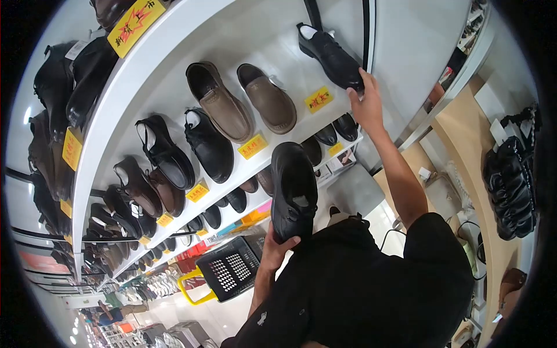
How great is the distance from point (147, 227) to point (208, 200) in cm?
36.2

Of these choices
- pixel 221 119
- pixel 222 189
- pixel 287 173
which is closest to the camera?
pixel 287 173

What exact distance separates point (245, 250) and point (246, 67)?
157.8 centimetres

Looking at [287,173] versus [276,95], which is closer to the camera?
[287,173]

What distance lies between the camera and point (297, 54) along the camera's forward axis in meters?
0.492

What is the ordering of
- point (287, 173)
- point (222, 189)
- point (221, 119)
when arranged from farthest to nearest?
point (222, 189), point (221, 119), point (287, 173)

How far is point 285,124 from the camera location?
0.423 m

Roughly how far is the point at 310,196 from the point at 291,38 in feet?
1.713

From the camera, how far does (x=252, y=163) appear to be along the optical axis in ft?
1.594

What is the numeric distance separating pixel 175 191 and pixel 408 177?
0.671 m

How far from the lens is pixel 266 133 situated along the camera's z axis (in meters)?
0.486

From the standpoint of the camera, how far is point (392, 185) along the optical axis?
35.9 cm

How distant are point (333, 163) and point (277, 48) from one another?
85.0 cm

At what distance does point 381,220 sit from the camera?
3.845 feet

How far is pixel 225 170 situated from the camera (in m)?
0.477

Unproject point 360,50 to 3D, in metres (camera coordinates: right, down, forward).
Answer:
(0.239, -0.351, 0.387)

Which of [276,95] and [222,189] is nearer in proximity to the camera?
[276,95]

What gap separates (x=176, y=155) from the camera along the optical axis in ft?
1.523

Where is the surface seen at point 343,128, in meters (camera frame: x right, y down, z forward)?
(0.298, -0.192, 0.751)

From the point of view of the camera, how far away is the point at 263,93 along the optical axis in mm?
427

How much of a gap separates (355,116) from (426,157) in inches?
23.36

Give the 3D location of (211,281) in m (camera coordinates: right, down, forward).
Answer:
(-0.508, 0.844, 1.100)
